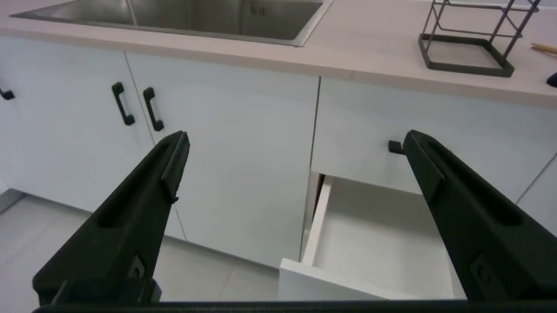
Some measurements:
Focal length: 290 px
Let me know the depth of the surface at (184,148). 12.5 centimeters
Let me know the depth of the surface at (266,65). 46.3 centimeters
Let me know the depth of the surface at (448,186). 10.1 centimeters
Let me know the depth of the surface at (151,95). 58.6 centimeters
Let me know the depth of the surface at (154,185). 9.6 centimeters
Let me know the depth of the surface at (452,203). 9.8 centimeters
